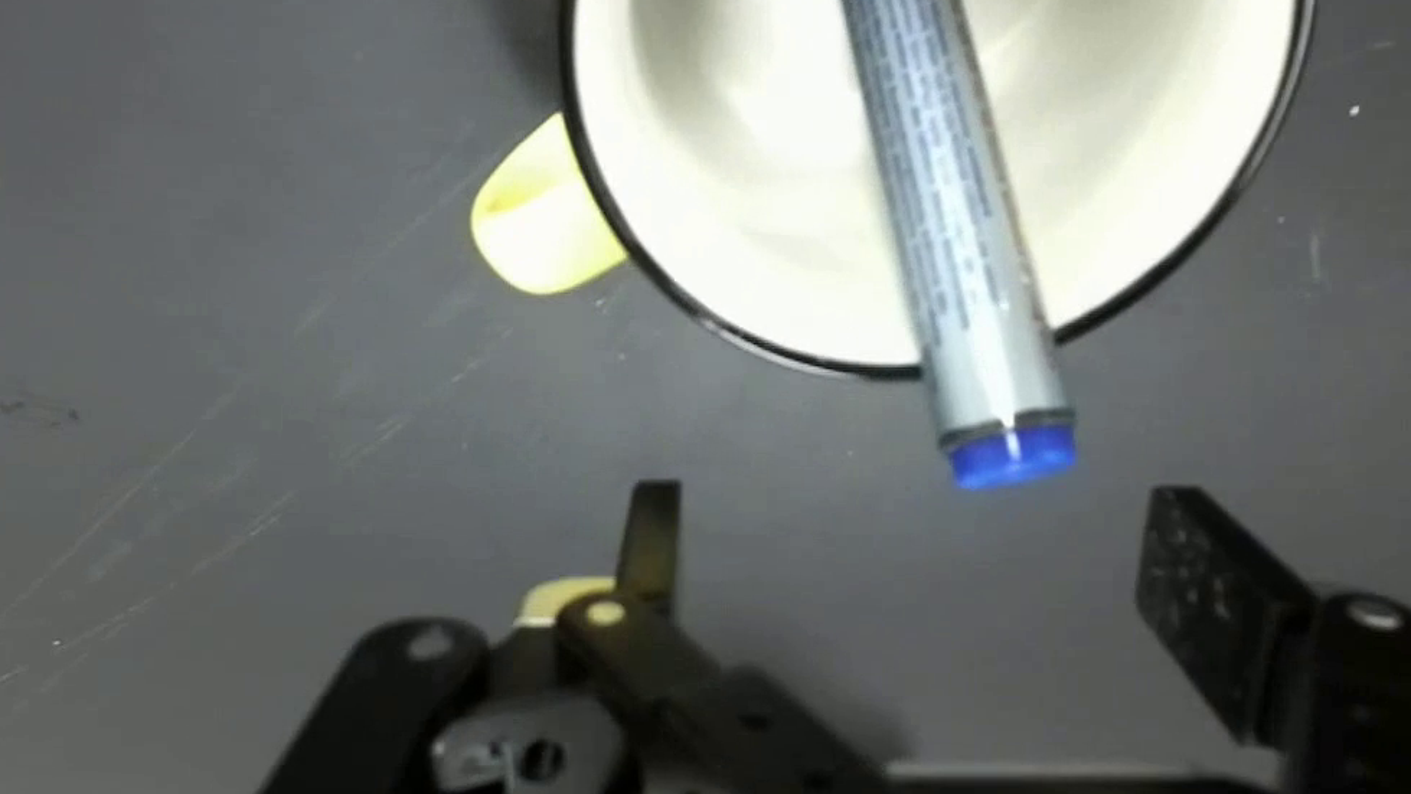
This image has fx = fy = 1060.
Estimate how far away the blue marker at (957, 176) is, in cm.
13.9
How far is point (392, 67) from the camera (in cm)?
22.0
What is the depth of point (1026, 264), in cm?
14.0
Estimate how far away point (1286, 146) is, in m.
0.23
